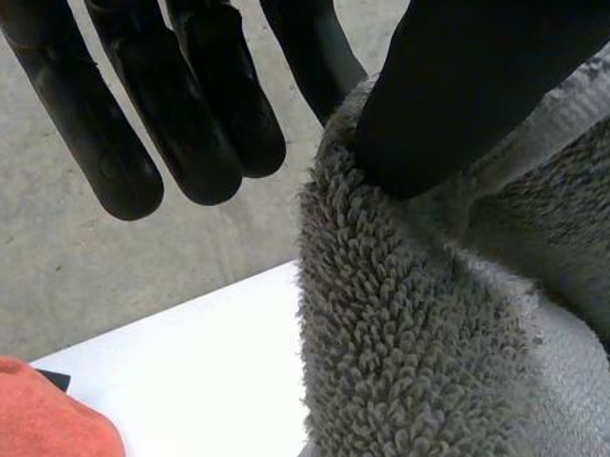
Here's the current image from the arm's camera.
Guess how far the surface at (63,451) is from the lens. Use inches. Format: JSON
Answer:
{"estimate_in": 13.0}
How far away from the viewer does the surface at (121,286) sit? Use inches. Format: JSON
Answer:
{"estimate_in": 26.3}
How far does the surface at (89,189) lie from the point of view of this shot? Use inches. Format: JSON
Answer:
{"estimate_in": 25.0}
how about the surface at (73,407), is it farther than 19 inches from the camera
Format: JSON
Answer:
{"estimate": false}
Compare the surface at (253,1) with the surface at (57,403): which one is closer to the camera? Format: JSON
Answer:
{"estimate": "surface at (57,403)"}
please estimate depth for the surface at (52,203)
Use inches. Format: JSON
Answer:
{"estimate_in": 24.3}
